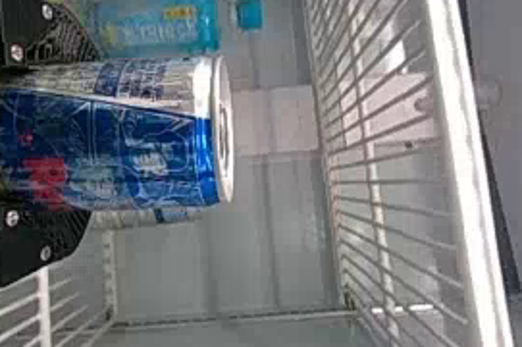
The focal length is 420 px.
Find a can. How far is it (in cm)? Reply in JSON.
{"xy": [87, 135], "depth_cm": 12.4}
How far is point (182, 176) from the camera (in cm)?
12.2
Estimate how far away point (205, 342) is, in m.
0.425
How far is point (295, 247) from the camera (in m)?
0.518
